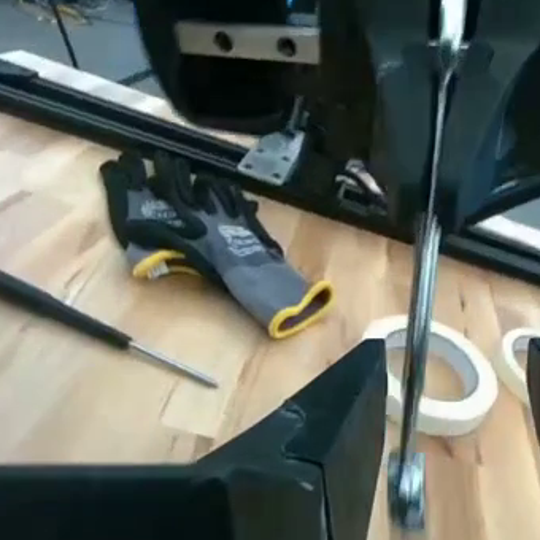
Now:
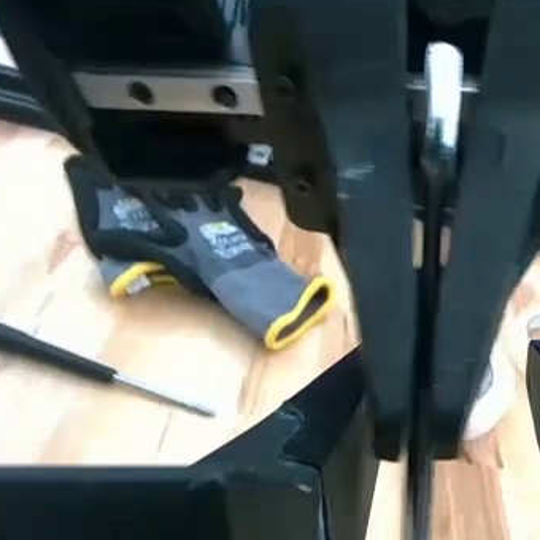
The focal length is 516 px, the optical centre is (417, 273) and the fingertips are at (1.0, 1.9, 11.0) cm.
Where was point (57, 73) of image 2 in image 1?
[162, 23]
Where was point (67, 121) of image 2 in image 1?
[159, 65]
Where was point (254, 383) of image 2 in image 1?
[256, 365]
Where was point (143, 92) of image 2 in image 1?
[225, 41]
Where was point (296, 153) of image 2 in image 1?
[341, 88]
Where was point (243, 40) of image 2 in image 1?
[300, 16]
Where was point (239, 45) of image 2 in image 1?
[295, 19]
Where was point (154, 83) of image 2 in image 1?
[235, 33]
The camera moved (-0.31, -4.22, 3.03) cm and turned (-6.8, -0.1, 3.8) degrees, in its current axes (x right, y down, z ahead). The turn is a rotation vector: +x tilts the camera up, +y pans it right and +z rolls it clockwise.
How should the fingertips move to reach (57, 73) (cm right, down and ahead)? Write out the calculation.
In image 1: (162, 23)
Lens distortion: small
Corrected for the turn = (162, 23) rotated by (6.8, 0.1, -3.8) degrees = (127, -38)
Shift in y = -38 - 73 = -111 px
Pixels from centre = -38 - 273 = -311 px
Depth = (focal length * move down - pixels from centre * move ahead) / shift = (516 * (-4.22) - (-311) * 3.03) / (-111) = (-2177.52 - (-942.33)) / (-111) = -1235.19 / (-111) = 11.1 cm
Right of the camera = (x - centre x) * depth / focal length = (57 - 417) * 11.1 / 516 = -7.7 cm
Down from the camera = (y - centre y) * depth / focal length = (73 - 273) * 11.1 / 516 = -4.3 cm
Offset = (right, down, depth) - fingertips = (-7.7, -4.3, 11.1) - (1.0, 1.9, 11.0) = (-8.7, -6.2, 0.1) cm
Between the fingers? no
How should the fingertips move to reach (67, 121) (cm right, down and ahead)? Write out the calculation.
In image 1: (159, 65)
Lens distortion: small
Corrected for the turn = (159, 65) rotated by (6.8, 0.1, -3.8) degrees = (130, 9)
Shift in y = 9 - 121 = -112 px
Pixels from centre = 9 - 273 = -264 px
Depth = (focal length * move down - pixels from centre * move ahead) / shift = (516 * (-4.22) - (-264) * 3.03) / (-112) = (-2177.52 - (-799.92)) / (-112) = -1377.6 / (-112) = 12.3 cm
Right of the camera = (x - centre x) * depth / focal length = (67 - 417) * 12.3 / 516 = -8.3 cm
Down from the camera = (y - centre y) * depth / focal length = (121 - 273) * 12.3 / 516 = -3.6 cm
Offset = (right, down, depth) - fingertips = (-8.3, -3.6, 12.3) - (1.0, 1.9, 11.0) = (-9.3, -5.5, 1.3) cm
Between the fingers? no
